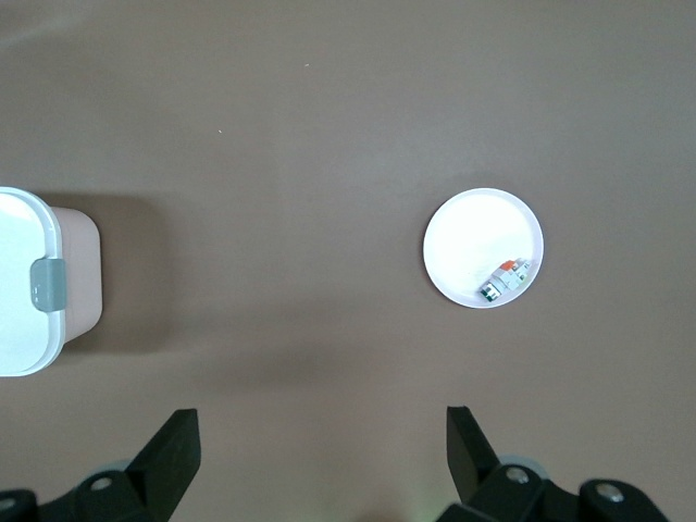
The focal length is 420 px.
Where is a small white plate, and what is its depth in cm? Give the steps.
Pixel: (484, 248)
Opposite edges: (423, 248), (543, 248)
Apparent size = 543 - 423 = 120 px
Actual size: about 18.4 cm
Depth = focal length * actual size / apparent size = 420 * 18.4 / 120 = 64.4 cm
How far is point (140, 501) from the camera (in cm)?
10.5
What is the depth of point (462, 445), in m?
0.125
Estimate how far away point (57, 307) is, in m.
0.520
